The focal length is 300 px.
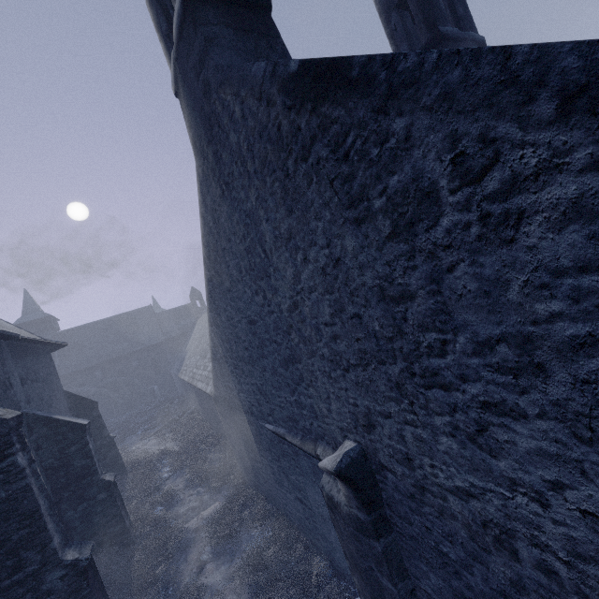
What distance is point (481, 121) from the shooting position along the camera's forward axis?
4.53 ft

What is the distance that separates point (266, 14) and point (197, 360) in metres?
20.0

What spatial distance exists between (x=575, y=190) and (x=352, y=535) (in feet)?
14.2

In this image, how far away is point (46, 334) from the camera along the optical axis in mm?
40156

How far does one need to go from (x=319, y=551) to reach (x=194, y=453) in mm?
10033

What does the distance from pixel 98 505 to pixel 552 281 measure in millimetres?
11885

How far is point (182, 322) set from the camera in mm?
46875

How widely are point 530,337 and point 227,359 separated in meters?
6.84

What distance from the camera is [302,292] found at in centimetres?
354

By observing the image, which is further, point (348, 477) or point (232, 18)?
point (232, 18)

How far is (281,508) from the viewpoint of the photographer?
24.6 ft

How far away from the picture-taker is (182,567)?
731 cm

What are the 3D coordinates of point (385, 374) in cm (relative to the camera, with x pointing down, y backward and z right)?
(66, -262, 75)

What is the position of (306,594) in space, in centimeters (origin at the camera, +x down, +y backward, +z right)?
(524, -531, 12)

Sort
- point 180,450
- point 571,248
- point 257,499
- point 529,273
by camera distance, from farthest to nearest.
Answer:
point 180,450, point 257,499, point 529,273, point 571,248

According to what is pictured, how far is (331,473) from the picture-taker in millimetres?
3336

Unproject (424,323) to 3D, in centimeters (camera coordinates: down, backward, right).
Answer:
(16, -205, 86)

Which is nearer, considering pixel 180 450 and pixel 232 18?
pixel 232 18

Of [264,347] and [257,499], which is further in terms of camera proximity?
[257,499]

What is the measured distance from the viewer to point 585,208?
116 centimetres

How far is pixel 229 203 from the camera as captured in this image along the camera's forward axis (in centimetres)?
479

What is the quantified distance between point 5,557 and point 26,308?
158 feet

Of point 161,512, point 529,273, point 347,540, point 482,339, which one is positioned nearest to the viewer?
point 529,273
